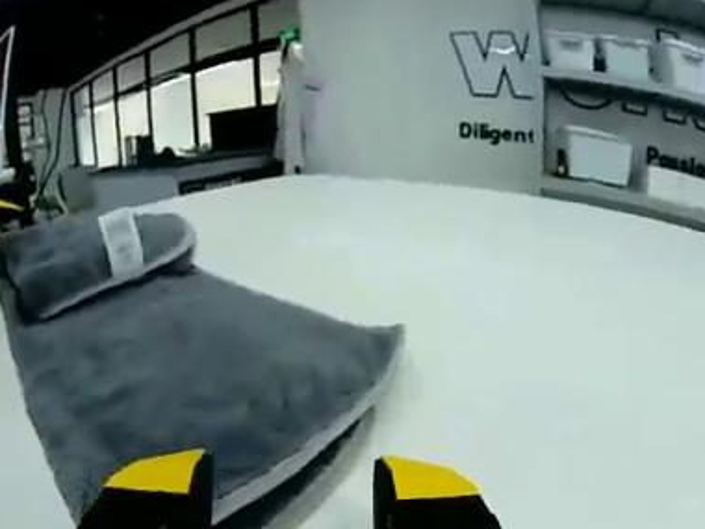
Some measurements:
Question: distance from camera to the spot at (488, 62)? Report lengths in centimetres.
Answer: It's about 225.3 centimetres away.

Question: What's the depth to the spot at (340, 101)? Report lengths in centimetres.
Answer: I'd say 268.9 centimetres.

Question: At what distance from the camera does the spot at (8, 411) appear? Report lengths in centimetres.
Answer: 14.4 centimetres.

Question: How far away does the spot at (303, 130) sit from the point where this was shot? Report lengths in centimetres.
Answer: 263.2 centimetres from the camera.

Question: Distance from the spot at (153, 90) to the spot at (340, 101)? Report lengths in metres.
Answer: It comes to 3.283 metres.

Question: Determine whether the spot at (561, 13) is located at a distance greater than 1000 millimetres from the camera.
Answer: Yep

